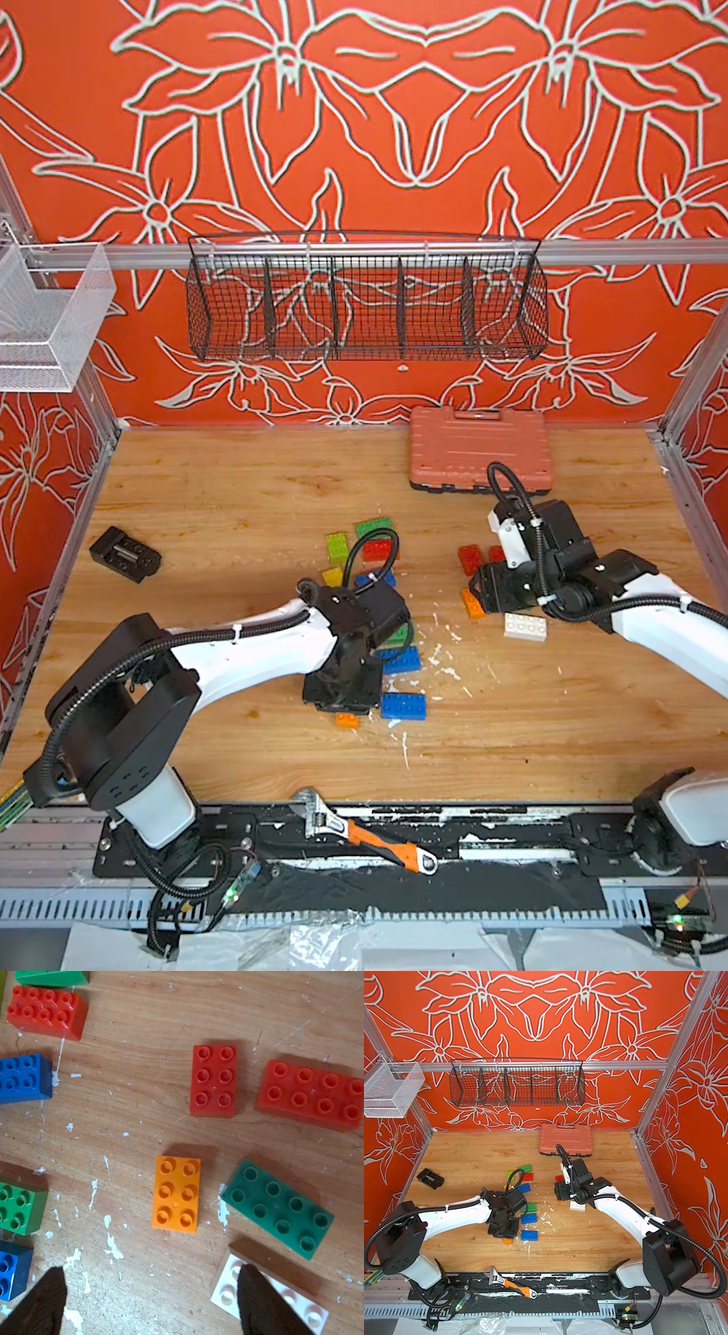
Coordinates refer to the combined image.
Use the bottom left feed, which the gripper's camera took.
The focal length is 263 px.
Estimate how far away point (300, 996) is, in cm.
20.7
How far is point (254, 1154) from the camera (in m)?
0.198
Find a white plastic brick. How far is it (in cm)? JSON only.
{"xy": [227, 1290], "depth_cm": 16.8}
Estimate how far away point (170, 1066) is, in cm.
22.0
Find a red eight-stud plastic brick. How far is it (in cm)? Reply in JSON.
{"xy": [312, 1094], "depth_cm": 17.9}
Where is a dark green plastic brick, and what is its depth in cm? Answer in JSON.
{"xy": [276, 1208], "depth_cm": 17.1}
